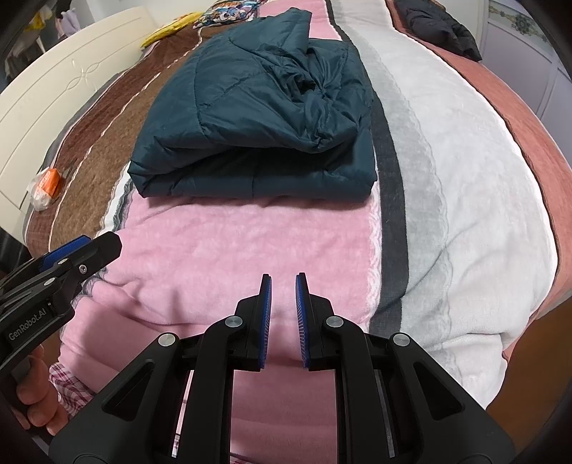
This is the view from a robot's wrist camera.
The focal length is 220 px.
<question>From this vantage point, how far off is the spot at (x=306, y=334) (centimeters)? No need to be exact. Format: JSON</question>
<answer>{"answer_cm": 7}</answer>
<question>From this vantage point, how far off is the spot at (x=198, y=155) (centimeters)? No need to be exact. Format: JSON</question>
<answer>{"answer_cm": 19}</answer>
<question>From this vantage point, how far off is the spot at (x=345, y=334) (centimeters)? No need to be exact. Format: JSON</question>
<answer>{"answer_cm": 7}</answer>
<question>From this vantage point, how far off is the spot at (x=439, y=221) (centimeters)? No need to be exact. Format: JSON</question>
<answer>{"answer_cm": 19}</answer>
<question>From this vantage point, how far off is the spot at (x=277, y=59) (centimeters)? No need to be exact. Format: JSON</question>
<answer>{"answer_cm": 17}</answer>
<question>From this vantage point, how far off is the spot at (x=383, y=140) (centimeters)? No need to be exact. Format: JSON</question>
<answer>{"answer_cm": 25}</answer>
